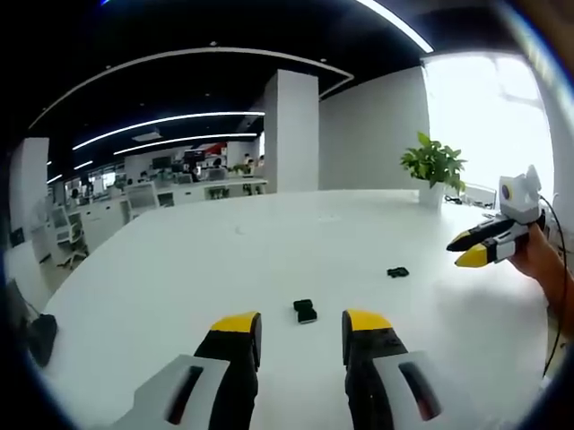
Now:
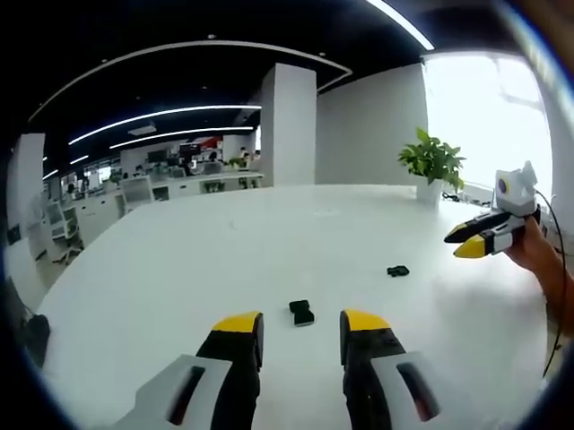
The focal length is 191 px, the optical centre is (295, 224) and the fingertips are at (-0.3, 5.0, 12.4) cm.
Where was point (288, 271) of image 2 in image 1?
[292, 273]
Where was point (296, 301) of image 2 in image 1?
[299, 300]
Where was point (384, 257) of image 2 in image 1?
[385, 259]
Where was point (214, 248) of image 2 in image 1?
[221, 252]
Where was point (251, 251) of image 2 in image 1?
[256, 254]
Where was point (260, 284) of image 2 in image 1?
[265, 285]
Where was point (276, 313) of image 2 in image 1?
[281, 311]
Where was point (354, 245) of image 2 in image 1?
[356, 249]
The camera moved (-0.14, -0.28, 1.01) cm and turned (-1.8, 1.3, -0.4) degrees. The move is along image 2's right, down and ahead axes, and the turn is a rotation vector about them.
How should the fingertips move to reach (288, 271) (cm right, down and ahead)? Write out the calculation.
Match in image 1: (292, 273)
Lens distortion: small
Corrected for the turn = (292, 273) rotated by (1.8, -1.3, 0.4) degrees = (287, 267)
Shift in y = 267 - 271 = -4 px, too small to triangulate
Depth ≈ 25.2 cm
Right of the camera = (x - centre x) × depth / focal length = (288 - 295) × 25.2 / 191 = -0.9 cm
Down from the camera = (y - centre y) × depth / focal length = (271 - 224) × 25.2 / 191 = 6.2 cm
Offset = (right, down, depth) - fingertips = (-0.9, 6.2, 25.2) - (-0.3, 5.0, 12.4) = (-0.6, 1.2, 12.8) cm
If I closed now, would that point be between the fingertips? no
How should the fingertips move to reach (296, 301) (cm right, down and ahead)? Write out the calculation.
Match in image 1: (299, 300)
Lens distortion: small
Corrected for the turn = (299, 300) rotated by (1.8, -1.3, 0.4) degrees = (294, 293)
Shift in y = 293 - 301 = -8 px, too small to triangulate
Depth ≈ 18.5 cm
Right of the camera ≈ 0.1 cm
Down from the camera ≈ 7.9 cm
Offset = (right, down, depth) - fingertips = (0.1, 7.9, 18.5) - (-0.3, 5.0, 12.4) = (0.4, 2.9, 6.1) cm
If I closed now, would that point be between the fingertips? no
